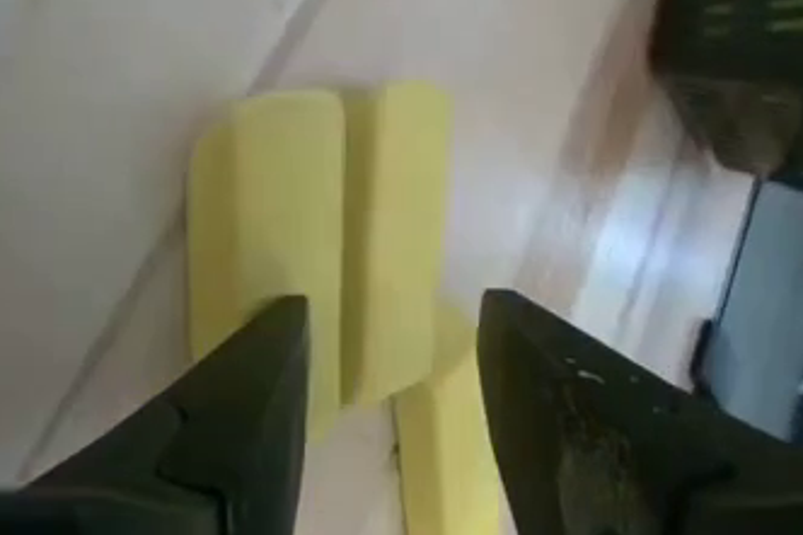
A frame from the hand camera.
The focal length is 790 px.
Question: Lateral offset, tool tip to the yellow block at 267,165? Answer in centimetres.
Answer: left 1.8 centimeters

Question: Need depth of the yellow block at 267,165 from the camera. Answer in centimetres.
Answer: 10.5 centimeters

